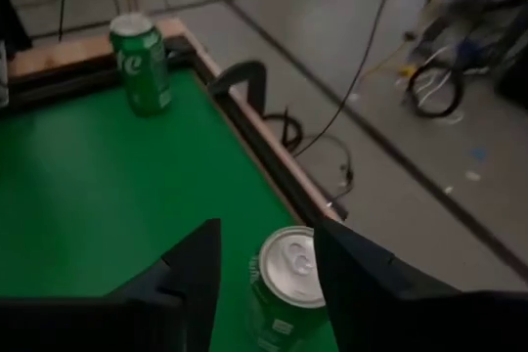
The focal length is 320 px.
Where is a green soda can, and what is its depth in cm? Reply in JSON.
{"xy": [135, 34], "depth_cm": 38.0}
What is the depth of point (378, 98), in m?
1.89
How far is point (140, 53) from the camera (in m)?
0.39
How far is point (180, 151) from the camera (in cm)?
42.8
